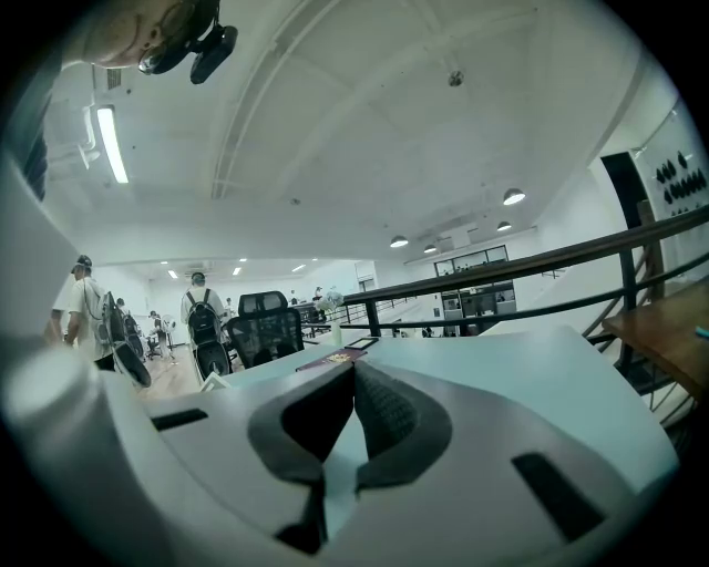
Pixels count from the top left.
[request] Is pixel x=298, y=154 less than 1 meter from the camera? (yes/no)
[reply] No
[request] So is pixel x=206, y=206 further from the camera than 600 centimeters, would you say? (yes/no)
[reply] No
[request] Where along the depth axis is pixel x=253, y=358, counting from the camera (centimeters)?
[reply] 88.8 centimeters
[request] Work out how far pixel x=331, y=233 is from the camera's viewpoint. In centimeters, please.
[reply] 414.7 centimeters
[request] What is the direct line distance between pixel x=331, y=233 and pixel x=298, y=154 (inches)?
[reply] 81.1 inches
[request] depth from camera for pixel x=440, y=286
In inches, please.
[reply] 29.4 inches
